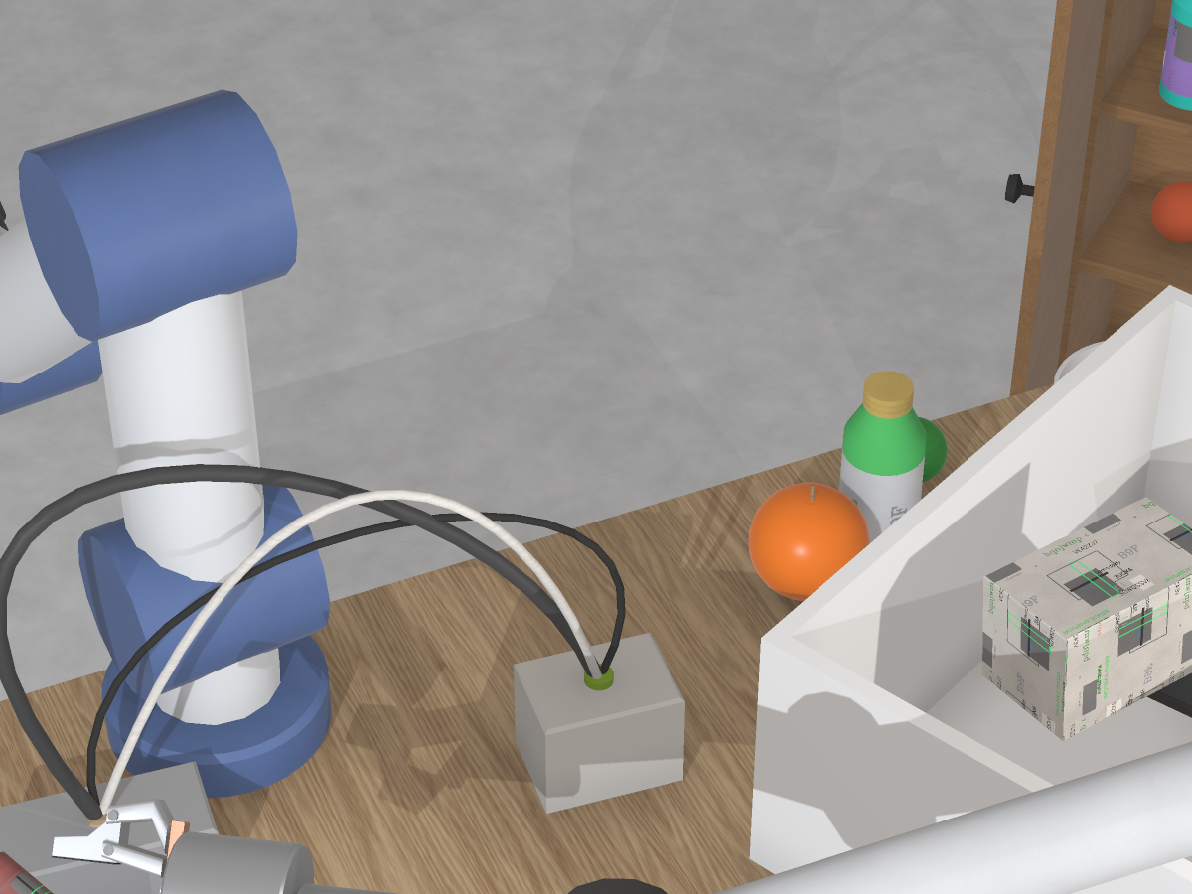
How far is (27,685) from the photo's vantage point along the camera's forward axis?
2.903m

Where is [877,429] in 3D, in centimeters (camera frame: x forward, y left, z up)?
(173.0, -16.9, 1.0)

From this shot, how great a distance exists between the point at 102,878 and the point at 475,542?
0.269 m

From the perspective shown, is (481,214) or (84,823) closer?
(84,823)

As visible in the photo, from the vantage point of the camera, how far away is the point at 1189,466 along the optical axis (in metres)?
1.775

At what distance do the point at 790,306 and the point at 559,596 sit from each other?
1.890m

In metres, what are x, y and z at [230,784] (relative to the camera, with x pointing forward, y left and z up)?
(1.626, 0.206, -0.191)

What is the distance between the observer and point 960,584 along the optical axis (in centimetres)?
164.2

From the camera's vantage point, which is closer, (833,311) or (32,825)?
(32,825)

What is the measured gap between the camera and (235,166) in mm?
1421

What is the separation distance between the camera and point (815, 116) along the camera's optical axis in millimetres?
3695

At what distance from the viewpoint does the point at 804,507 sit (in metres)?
1.726

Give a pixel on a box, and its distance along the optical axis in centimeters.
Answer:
[1093,619], 150.1 centimeters

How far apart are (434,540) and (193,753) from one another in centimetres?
145.8

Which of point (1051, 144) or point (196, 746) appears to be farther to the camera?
point (1051, 144)

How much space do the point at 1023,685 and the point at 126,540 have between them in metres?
0.492

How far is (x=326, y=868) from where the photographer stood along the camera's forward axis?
5.235 feet

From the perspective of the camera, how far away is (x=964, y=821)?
3.838ft
